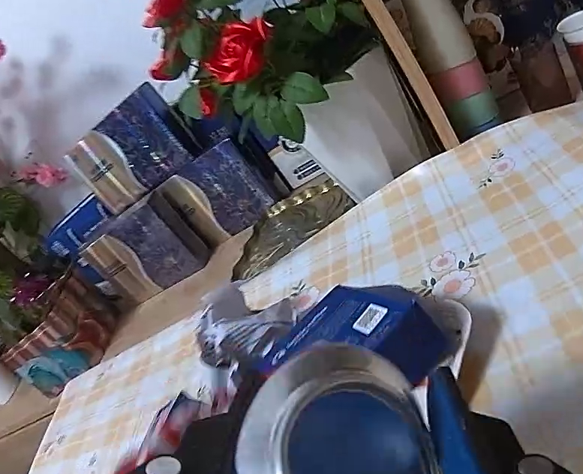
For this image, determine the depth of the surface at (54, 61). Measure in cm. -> 86.9 cm
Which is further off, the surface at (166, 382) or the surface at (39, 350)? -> The surface at (39, 350)
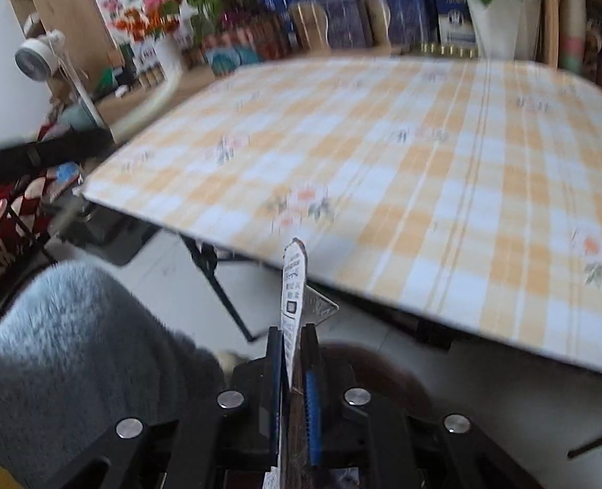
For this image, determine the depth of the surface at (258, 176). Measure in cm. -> 34.6 cm
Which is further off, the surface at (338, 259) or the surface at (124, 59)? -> The surface at (124, 59)
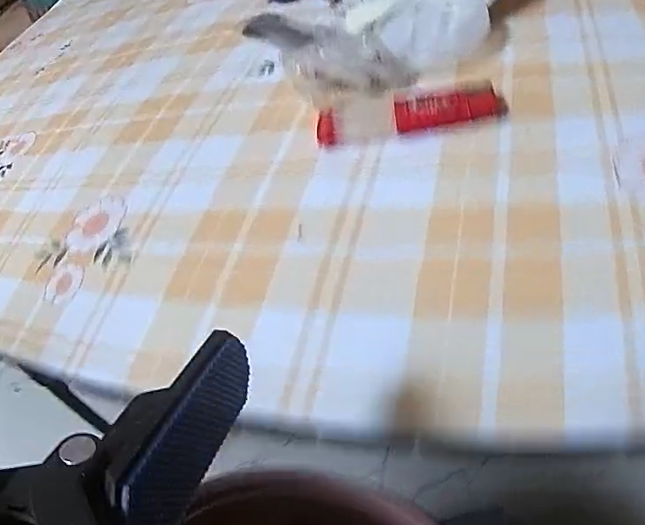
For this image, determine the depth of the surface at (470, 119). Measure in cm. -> 22.9 cm
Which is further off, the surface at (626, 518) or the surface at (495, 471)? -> The surface at (495, 471)
